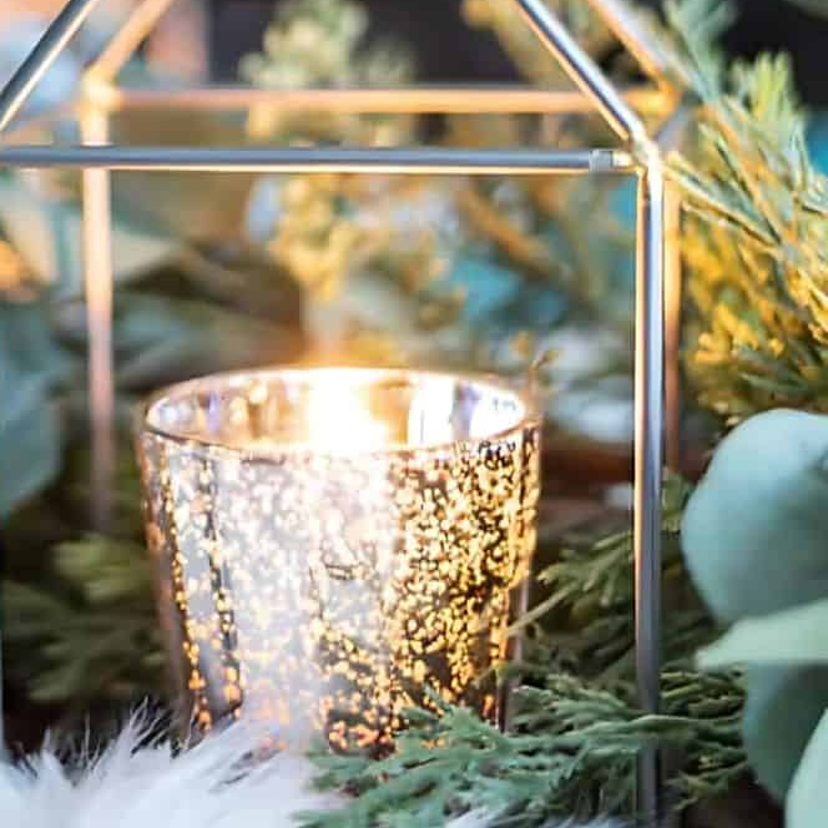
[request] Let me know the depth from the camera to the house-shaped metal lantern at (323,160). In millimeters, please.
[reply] 480 millimeters
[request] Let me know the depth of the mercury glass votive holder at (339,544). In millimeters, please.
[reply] 491 millimeters
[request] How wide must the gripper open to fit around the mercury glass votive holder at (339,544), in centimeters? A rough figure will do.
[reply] 7 centimeters
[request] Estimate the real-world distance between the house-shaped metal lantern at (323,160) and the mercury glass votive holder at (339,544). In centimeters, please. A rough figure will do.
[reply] 7 centimeters
